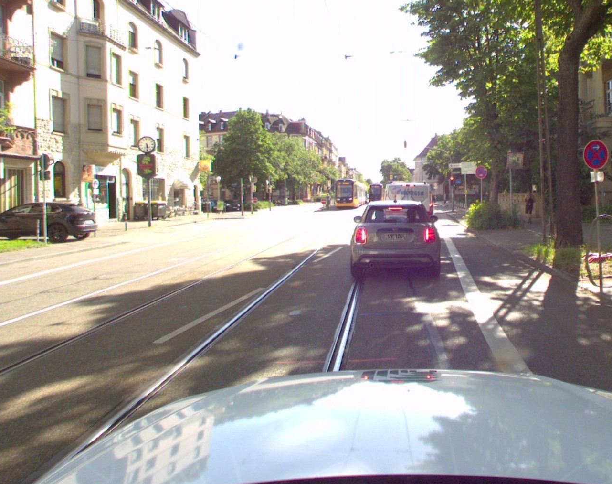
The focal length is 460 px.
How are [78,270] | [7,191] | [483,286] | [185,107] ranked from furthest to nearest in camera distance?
[185,107]
[7,191]
[78,270]
[483,286]

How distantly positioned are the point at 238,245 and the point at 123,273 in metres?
5.29

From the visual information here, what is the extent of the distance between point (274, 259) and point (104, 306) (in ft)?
15.7

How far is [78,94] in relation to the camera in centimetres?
2900

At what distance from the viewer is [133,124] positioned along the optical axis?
35394 mm

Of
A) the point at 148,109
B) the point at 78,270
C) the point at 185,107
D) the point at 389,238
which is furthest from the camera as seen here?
the point at 185,107

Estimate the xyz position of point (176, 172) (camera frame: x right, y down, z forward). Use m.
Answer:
(-10.51, -5.98, 41.79)

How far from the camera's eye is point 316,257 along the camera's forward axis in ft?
39.1

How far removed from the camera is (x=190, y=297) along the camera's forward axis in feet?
25.3

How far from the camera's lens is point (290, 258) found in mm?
11880

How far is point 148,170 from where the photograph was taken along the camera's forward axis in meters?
28.1

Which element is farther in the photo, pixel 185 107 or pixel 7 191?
pixel 185 107

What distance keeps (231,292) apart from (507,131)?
19171 millimetres

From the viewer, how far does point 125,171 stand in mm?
34654

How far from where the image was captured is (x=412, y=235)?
8.23 metres

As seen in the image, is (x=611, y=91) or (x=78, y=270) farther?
(x=611, y=91)

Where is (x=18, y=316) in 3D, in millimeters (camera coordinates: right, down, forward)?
(-3800, 943, 7358)

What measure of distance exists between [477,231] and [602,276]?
430 inches

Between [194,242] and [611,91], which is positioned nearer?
[194,242]

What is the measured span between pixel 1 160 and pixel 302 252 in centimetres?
1754

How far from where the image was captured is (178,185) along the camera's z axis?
136 ft

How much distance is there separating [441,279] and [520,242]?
6.75 meters

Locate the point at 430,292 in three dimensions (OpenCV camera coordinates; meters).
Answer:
(2.07, 0.80, 7.40)
